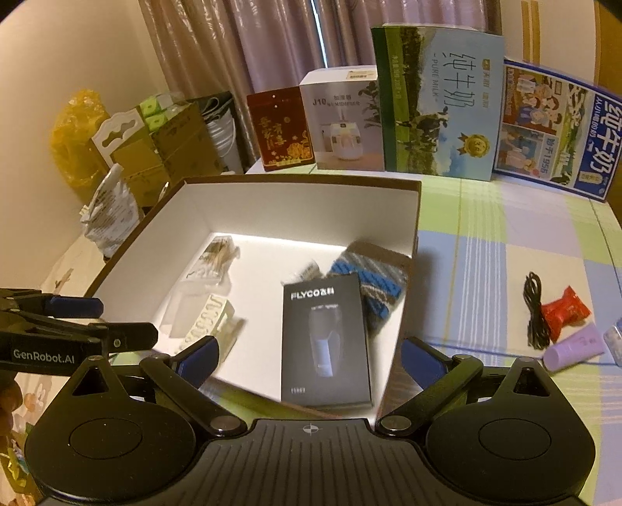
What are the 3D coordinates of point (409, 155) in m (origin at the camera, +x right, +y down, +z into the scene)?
(0.173, -0.199, 0.467)

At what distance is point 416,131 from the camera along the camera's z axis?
42.5 centimetres

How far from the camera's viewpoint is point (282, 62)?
45.71 inches

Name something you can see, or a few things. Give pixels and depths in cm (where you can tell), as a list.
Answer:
- humidifier box (342,121): 45.6 cm
- red candy wrapper (566,311)
- lilac tube (575,348)
- black cable (535,310)
- black FLYCO shaver box (325,339): 25.7 cm
- red box (280,129): 50.8 cm

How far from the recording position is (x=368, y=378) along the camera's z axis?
0.229m

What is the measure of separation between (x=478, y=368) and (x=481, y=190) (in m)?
0.466

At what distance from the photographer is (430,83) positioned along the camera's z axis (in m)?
0.350

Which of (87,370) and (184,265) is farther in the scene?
(184,265)

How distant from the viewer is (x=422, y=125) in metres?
0.414

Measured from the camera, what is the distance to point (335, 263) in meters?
0.361

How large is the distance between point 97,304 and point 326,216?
11.18 inches

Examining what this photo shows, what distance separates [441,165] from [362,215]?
236 millimetres

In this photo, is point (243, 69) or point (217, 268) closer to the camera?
point (217, 268)

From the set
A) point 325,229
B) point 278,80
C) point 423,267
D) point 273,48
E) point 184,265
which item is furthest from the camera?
point 278,80

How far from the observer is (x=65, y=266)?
3.465 feet

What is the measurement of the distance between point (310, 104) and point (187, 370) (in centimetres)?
47.7

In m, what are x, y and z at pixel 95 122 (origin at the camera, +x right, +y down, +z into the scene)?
(-0.964, -0.646, 0.901)

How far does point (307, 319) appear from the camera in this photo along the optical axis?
0.273 m
